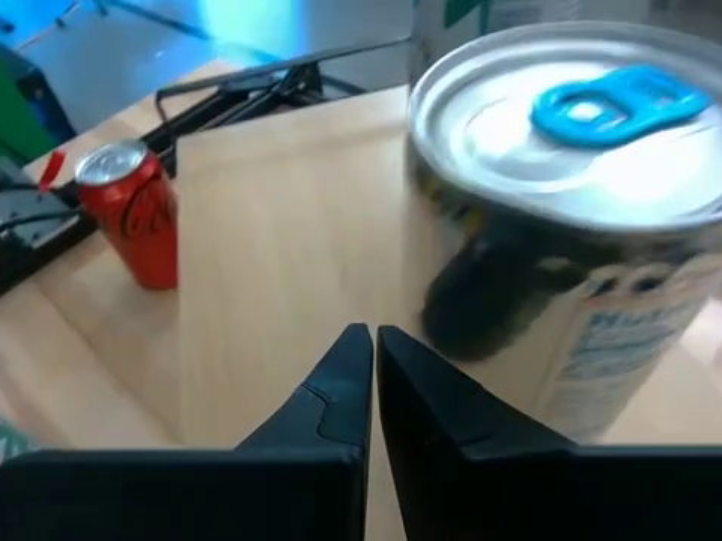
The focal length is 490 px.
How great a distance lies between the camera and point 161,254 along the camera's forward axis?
386mm

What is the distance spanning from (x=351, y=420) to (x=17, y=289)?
497 millimetres

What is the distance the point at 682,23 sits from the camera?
7.386 feet

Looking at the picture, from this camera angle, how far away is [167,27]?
8.947ft

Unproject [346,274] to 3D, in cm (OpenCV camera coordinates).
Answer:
(-0.7, 0.2, 23.0)

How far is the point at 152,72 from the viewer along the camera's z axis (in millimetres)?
2372

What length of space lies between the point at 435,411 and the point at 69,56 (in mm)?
3247

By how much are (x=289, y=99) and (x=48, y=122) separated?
132.1 cm

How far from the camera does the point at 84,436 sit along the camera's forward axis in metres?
0.34

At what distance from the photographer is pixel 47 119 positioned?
1.49 metres

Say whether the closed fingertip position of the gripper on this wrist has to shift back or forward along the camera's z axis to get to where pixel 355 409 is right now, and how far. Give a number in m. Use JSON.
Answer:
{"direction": "back", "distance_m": 0.042}

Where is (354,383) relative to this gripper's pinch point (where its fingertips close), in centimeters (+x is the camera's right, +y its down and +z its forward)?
(-0.6, 0.0, -3.4)

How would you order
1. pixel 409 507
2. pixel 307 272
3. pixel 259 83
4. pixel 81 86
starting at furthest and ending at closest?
pixel 81 86 > pixel 259 83 > pixel 307 272 > pixel 409 507

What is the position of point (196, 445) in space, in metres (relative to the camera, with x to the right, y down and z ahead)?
(-0.062, 0.066, 0.181)

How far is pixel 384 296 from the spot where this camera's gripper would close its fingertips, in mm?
110

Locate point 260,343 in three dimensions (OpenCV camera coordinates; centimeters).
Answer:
(-4.3, 3.1, 20.9)

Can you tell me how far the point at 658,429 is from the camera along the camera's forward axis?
0.18 meters

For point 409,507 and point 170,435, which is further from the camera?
point 170,435

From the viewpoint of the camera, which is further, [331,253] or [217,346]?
[331,253]

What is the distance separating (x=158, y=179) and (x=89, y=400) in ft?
0.58

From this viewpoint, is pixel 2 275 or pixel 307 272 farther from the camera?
pixel 2 275

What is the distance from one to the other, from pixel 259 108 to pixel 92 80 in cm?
233.3

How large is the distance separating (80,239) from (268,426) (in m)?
0.49

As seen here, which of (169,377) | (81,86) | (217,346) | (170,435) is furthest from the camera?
(81,86)

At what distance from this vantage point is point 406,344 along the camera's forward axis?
0.09m

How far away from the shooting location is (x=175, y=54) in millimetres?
2482

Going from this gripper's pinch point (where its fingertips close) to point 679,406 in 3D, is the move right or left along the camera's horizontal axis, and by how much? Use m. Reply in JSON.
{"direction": "right", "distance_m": 0.111}
